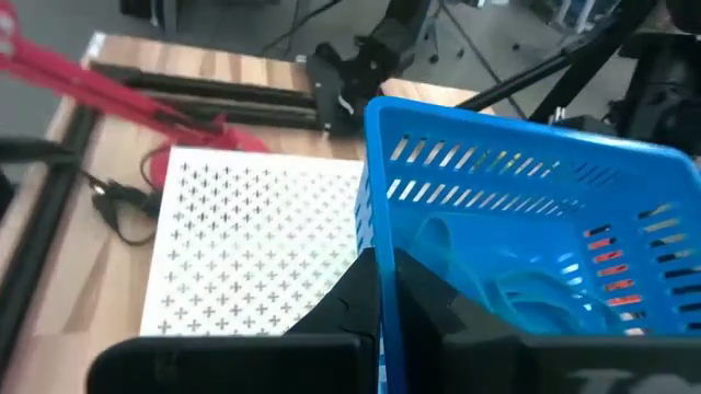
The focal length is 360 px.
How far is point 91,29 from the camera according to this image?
1562 millimetres

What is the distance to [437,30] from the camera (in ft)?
9.232

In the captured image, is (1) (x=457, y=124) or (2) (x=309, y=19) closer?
(1) (x=457, y=124)

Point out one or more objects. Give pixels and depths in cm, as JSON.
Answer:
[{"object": "basket wall", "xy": [378, 197], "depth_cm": 10.7}]

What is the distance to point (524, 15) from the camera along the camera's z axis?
12.030 feet

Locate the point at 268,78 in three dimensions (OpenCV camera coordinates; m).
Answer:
(-0.144, -0.209, 0.605)

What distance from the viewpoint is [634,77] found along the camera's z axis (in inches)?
14.37

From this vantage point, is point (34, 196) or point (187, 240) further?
point (34, 196)

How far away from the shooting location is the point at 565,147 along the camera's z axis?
0.516ft

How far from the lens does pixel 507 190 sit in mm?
181

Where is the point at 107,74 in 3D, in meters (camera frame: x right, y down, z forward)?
(-0.344, -0.177, 0.493)

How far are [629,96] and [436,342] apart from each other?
42.6cm

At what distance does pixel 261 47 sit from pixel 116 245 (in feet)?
5.597

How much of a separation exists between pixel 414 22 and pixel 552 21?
375.8 cm

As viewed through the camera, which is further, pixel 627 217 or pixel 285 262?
pixel 285 262

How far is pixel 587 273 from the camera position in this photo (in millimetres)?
191

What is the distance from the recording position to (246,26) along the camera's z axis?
1924mm
